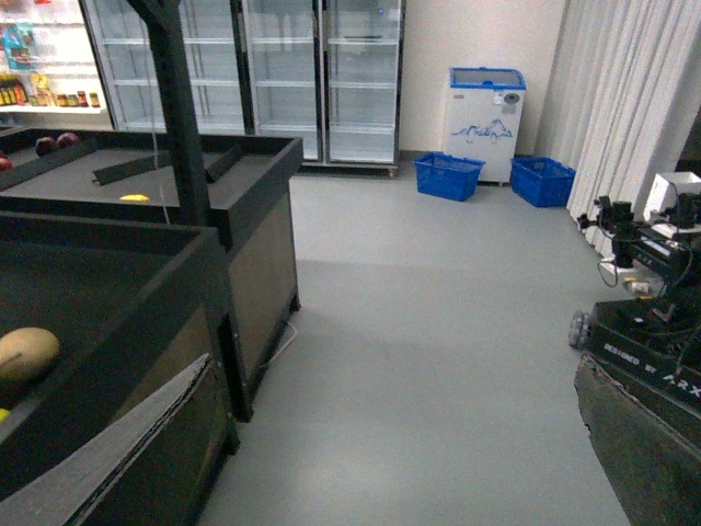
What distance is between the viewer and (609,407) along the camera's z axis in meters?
0.087

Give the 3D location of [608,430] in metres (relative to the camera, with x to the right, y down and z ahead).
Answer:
(0.052, 0.033, 0.088)

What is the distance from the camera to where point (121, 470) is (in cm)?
6.7

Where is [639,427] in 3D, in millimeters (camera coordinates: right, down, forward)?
(53, 29, 79)

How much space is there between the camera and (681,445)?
0.071 metres

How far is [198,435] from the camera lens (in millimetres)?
91

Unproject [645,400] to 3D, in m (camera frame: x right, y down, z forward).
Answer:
(0.055, 0.025, 0.081)

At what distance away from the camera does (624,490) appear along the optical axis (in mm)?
84

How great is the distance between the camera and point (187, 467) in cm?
8.7

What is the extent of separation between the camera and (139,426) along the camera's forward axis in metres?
0.075

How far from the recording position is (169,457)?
3.15 inches

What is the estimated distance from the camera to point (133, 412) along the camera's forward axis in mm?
78
